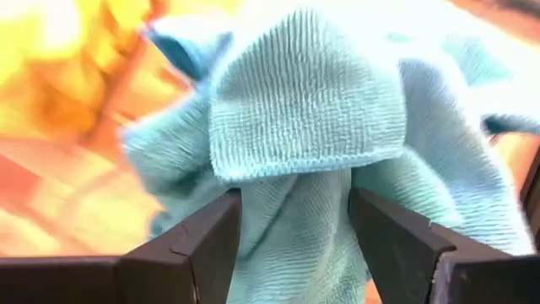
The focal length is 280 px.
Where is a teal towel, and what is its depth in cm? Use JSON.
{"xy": [312, 127], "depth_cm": 9.3}
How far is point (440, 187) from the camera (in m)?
0.096
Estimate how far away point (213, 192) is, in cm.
11.6
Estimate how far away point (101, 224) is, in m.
0.253
